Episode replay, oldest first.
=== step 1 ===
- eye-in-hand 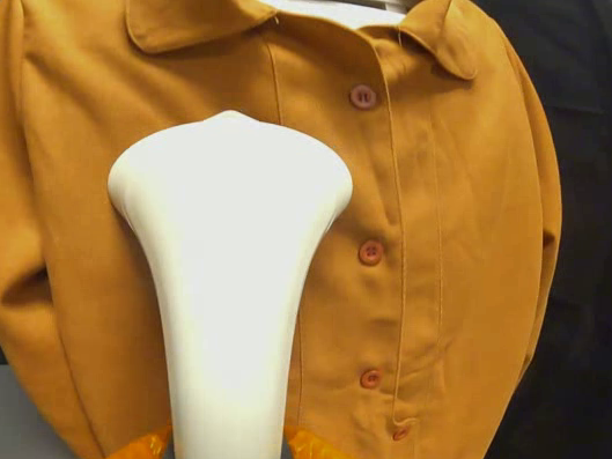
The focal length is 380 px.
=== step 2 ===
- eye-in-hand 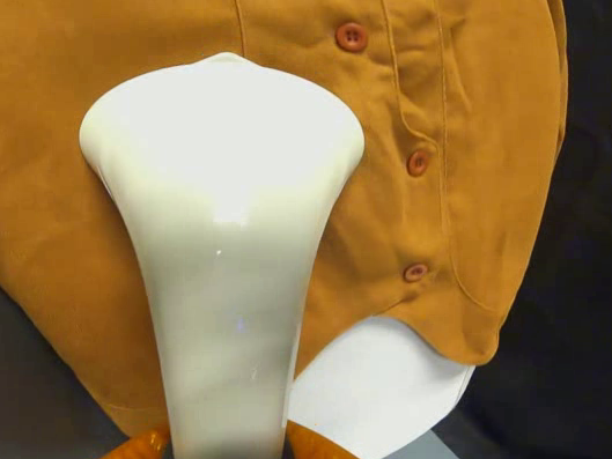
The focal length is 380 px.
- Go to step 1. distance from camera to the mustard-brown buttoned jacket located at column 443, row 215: 239 millimeters.
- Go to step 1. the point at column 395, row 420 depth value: 237 millimeters.
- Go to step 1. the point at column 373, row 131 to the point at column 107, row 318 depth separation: 55 millimeters.
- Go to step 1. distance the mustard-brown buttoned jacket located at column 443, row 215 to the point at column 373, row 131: 78 millimeters.
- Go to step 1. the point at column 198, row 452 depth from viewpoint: 89 millimeters.
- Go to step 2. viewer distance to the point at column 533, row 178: 223 millimeters.
